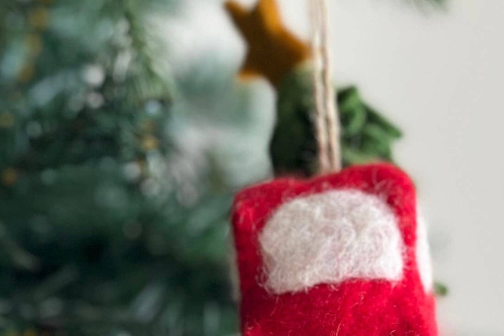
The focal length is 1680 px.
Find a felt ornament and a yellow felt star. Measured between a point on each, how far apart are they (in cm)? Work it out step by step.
Felt ornament: pixel (338, 311), depth ≈ 34.3 cm
Yellow felt star: pixel (267, 40), depth ≈ 43.0 cm
Offset across the image ≈ 6.2 cm
Depth offset = 43.0 - 34.3 = 8.7 cm
Total distance = sqrt(offset across the image^2 + depth offset^2) = sqrt(6.2^2 + 8.7^2) = 10.7 cm
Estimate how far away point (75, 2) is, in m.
0.549
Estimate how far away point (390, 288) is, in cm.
34.8
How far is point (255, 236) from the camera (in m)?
0.359
